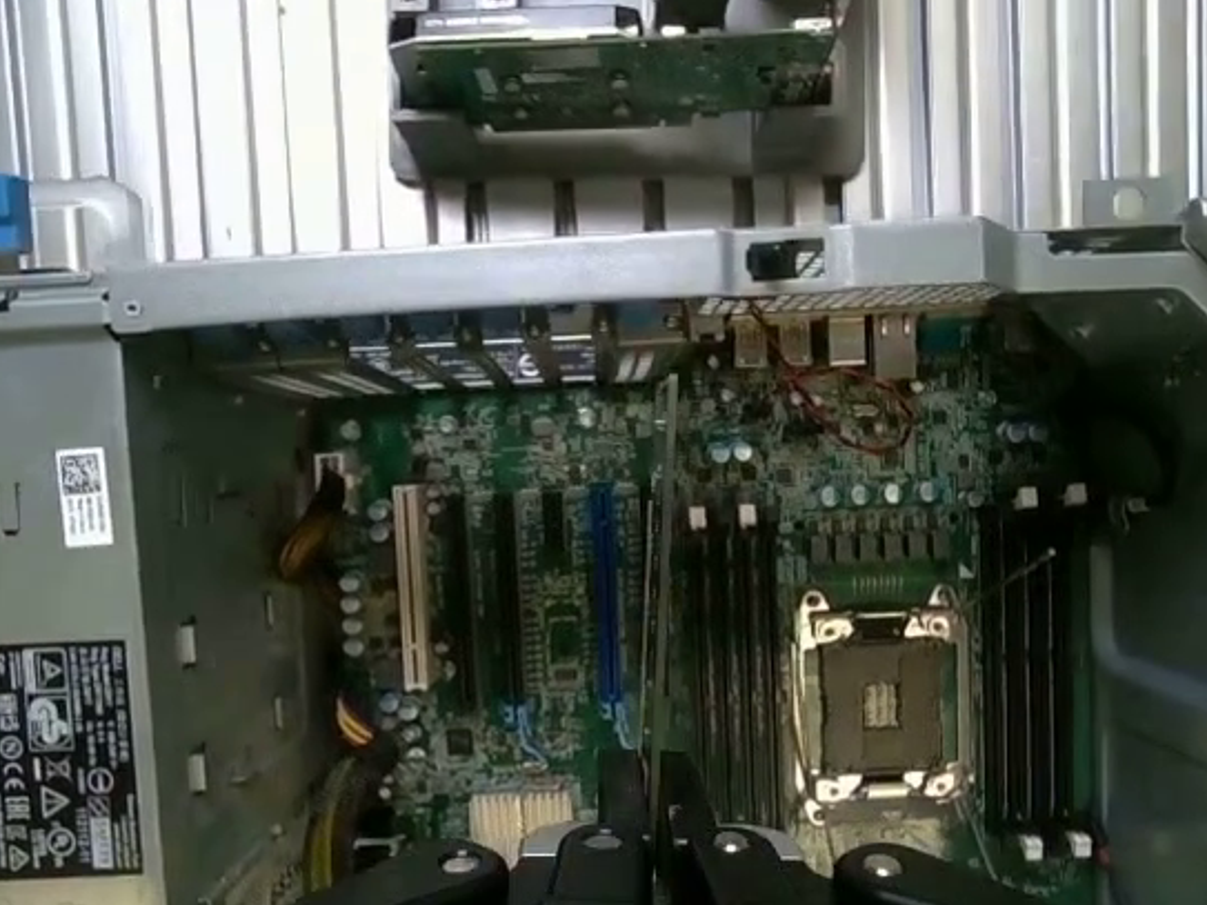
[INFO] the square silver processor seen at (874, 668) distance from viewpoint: 37 cm
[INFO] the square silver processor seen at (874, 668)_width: 8 cm
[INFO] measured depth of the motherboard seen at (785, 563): 37 cm
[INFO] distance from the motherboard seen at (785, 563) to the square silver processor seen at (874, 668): 6 cm
